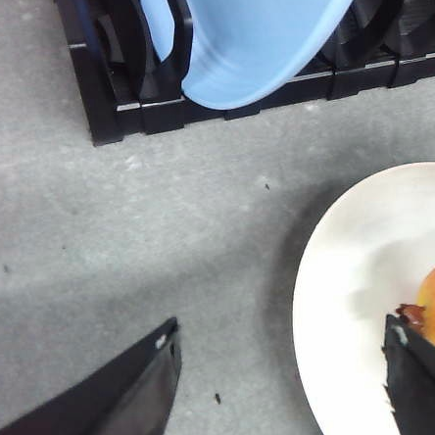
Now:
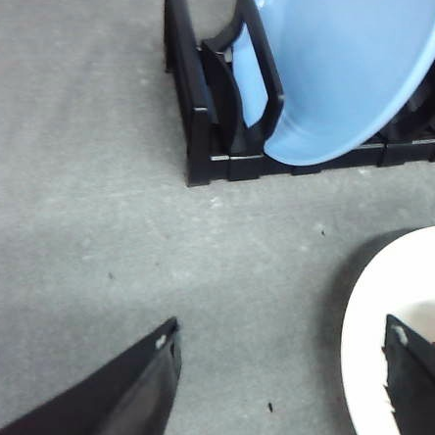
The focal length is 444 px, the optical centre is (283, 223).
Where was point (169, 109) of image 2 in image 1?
[61, 49]
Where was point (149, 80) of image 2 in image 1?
[34, 14]
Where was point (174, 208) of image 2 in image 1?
[80, 175]
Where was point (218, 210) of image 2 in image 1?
[137, 172]
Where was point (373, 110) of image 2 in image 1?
[303, 29]
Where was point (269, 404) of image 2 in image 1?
[216, 394]
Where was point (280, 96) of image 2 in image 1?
[188, 20]
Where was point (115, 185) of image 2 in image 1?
[0, 154]
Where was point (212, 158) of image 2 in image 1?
[118, 108]
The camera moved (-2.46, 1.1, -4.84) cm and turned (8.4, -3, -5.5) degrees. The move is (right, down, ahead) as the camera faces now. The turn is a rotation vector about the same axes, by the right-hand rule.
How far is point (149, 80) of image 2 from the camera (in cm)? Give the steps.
Match in image 1: (34, 14)
Lens distortion: small
Corrected for the turn = (34, 14) rotated by (-8.4, 3, 5.5) degrees = (93, 73)
Parallax in x = 93 - 149 = -56 px
Pixels from centre = 93 - 283 = -190 px
Depth = (focal length · move right - pixels from centre · move ahead) / parallax = (444 · (-2.46) - (-190) · (-4.84)) / (-56) = (-1092.24 - 919.6) / (-56) = -2011.84 / (-56) = 35.9 cm
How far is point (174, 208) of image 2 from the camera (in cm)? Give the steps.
Match in image 1: (80, 175)
Lens distortion: small
Corrected for the turn = (80, 175) rotated by (-8.4, 3, 5.5) degrees = (111, 223)
Parallax in x = 111 - 174 = -63 px
Pixels from centre = 111 - 283 = -172 px
Depth = (focal length · move right - pixels from centre · move ahead) / parallax = (444 · (-2.46) - (-172) · (-4.84)) / (-63) = (-1092.24 - 832.48) / (-63) = -1924.72 / (-63) = 30.6 cm
